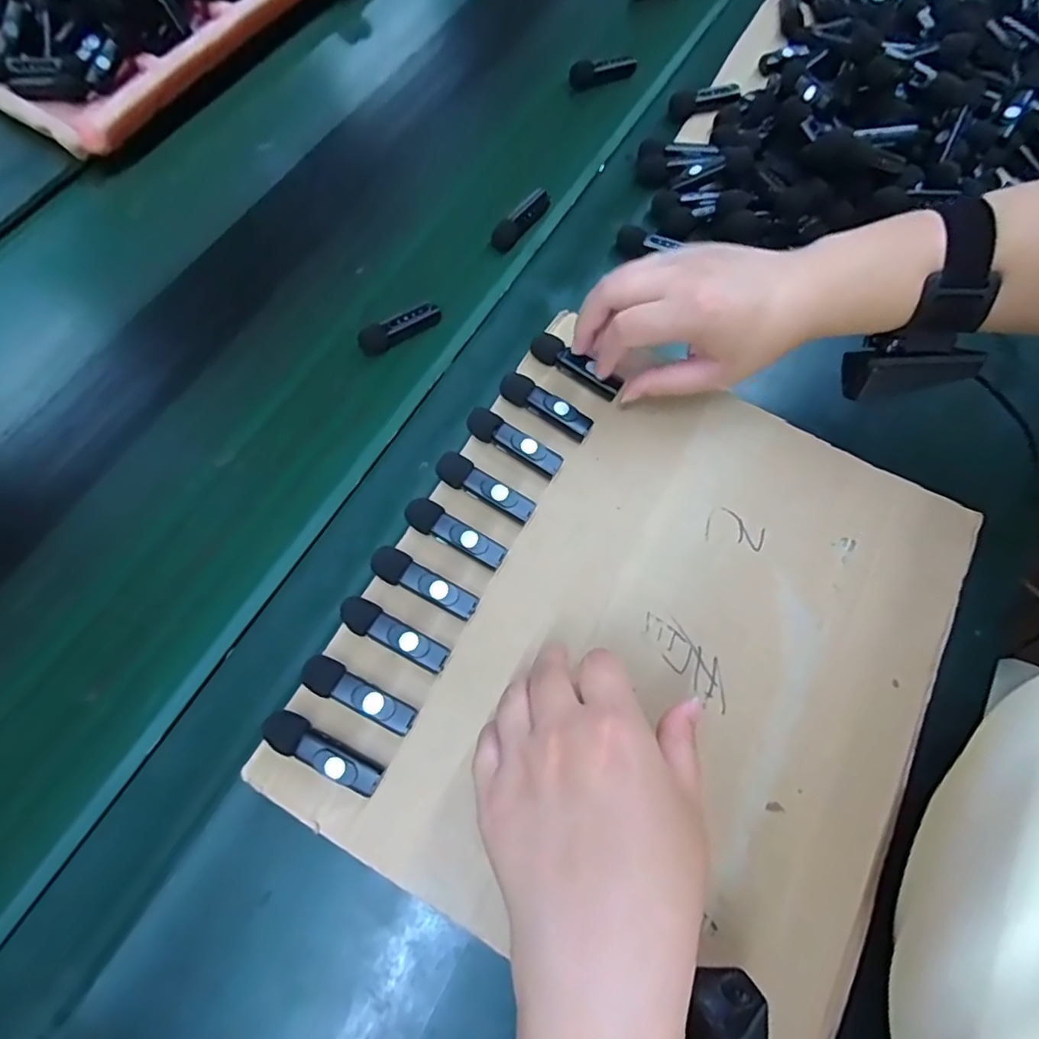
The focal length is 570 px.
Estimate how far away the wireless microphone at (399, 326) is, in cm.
43.3
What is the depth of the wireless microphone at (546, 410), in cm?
37.2
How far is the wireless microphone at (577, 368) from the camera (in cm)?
38.3
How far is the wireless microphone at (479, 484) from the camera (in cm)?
35.0
